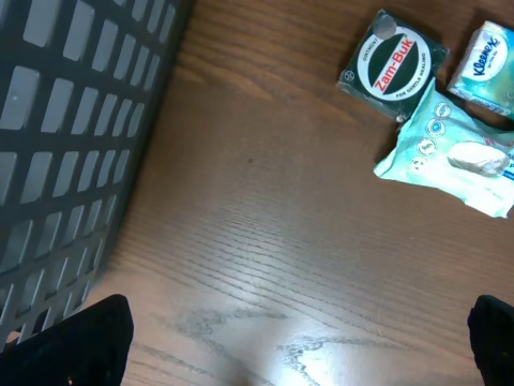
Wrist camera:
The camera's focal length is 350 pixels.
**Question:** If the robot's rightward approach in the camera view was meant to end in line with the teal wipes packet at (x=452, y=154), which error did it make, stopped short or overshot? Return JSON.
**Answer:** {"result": "stopped short"}

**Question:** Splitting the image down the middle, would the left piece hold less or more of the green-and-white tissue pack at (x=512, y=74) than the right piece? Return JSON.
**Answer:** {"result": "less"}

